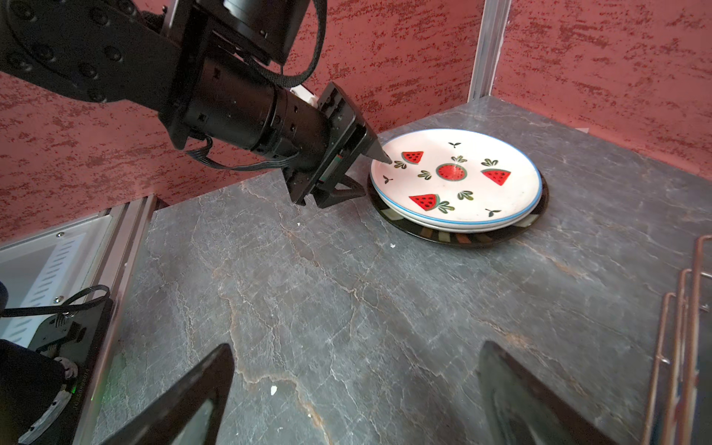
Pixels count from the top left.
1. In this picture, how far from the camera is pixel (x=268, y=357) in cm?
23.3
2. Which is farther from the spot the photo was taken from, pixel (x=494, y=42) or pixel (x=631, y=204)?
pixel (x=494, y=42)
3. Find the depth of pixel (x=394, y=394). Report lengths in cm.
20.1
4. Which lies at the greater depth: pixel (x=78, y=74) or pixel (x=378, y=112)?
pixel (x=378, y=112)
5. How far do you reckon pixel (x=439, y=56) is from pixel (x=78, y=74) in cm?
57.4
